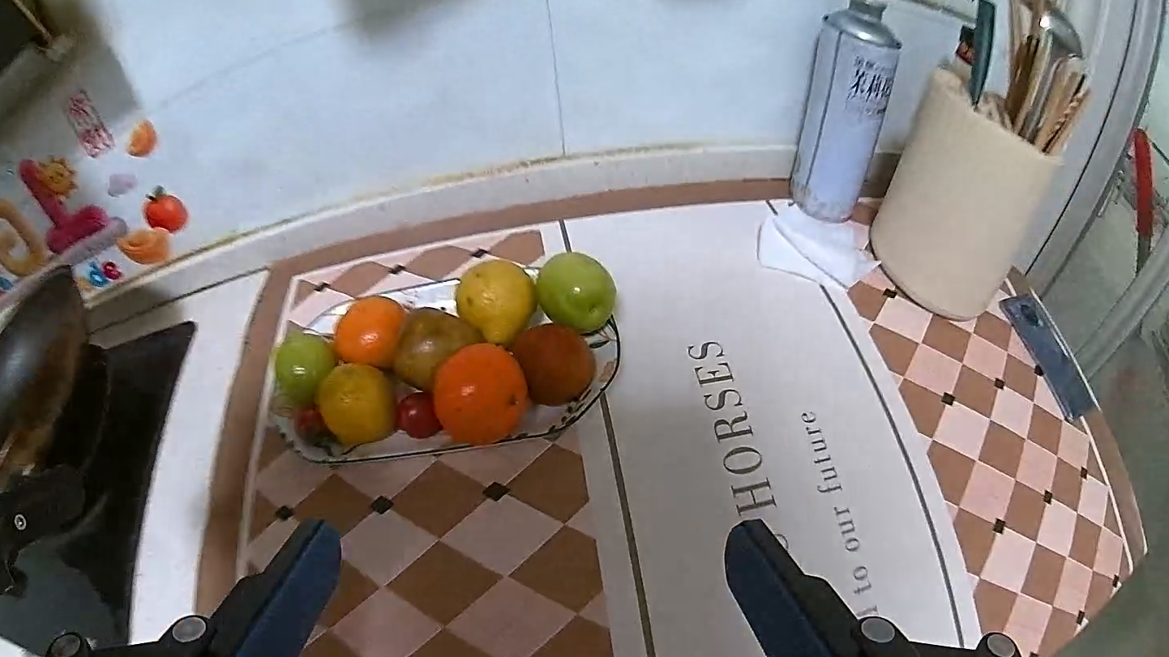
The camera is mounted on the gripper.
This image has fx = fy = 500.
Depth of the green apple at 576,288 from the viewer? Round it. approximately 34 centimetres
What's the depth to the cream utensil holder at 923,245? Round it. approximately 34 centimetres
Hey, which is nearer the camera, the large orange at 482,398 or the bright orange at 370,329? the large orange
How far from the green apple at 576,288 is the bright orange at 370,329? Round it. approximately 15 centimetres
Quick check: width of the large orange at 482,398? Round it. approximately 6 centimetres
